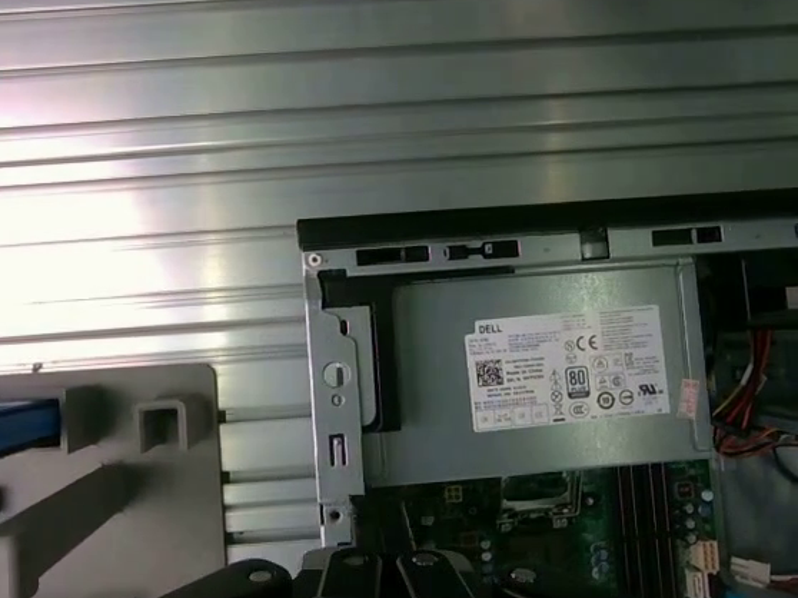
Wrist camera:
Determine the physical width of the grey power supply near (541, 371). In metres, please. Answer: About 0.077 metres across.
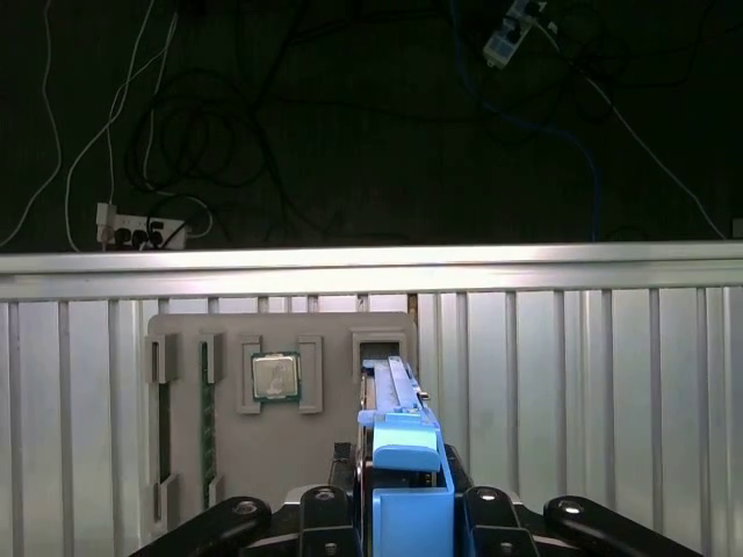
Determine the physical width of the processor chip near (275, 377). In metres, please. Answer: About 0.036 metres across.
